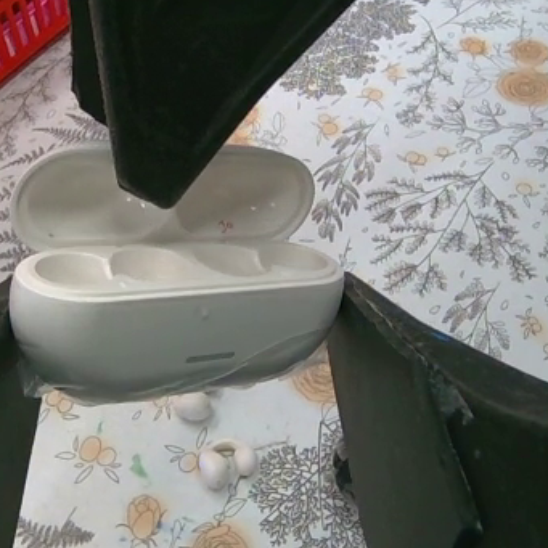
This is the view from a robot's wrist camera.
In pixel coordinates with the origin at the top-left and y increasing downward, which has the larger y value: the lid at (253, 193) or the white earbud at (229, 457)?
The white earbud
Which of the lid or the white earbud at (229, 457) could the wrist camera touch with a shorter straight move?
The lid
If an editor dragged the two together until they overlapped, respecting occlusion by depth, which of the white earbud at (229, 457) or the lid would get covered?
The white earbud
